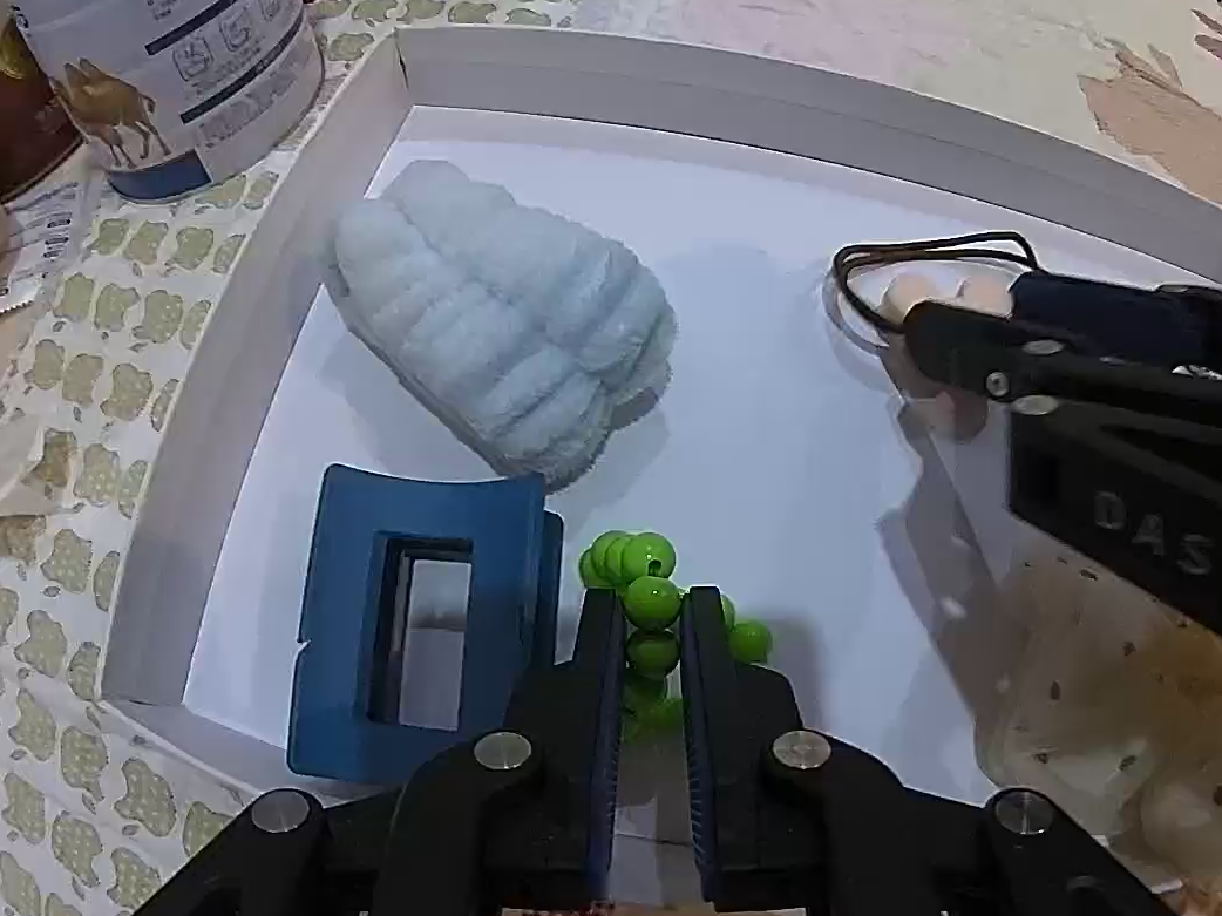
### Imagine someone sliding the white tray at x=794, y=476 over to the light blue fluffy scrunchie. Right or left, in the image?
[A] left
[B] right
[A] left

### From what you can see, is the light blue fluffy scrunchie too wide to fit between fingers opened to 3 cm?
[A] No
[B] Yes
[B] Yes

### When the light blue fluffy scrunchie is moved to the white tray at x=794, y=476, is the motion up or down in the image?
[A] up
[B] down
[B] down

